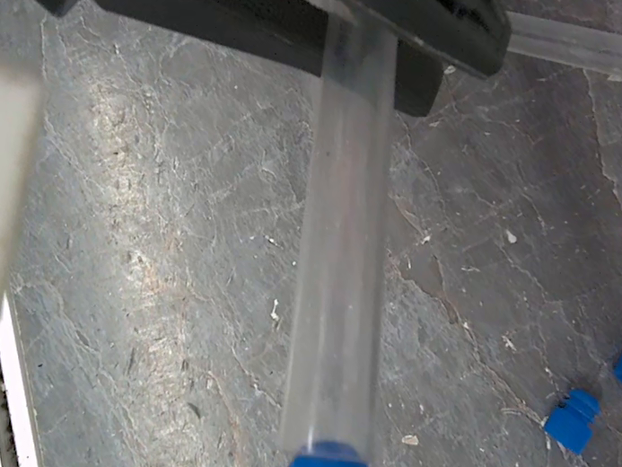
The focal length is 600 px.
Measured in 3D, the distance from the surface at (96, 153) to the surface at (3, 431) is 5 inches.
Taking depth into account, the surface at (126, 247) and the surface at (127, 462) are 3 inches apart.
The distance from the camera to the surface at (76, 49) is 11 inches.
Seen from the camera, the surface at (22, 310) lies at a depth of 11 inches.
From where the picture was taken, the surface at (96, 153) is about 11 inches away.
As the crow flies, the surface at (76, 49) to the surface at (213, 155) is 3 inches.
The z-distance from the camera to the surface at (213, 155) is 11 inches.
The camera sees the surface at (127, 462) at a depth of 10 inches.
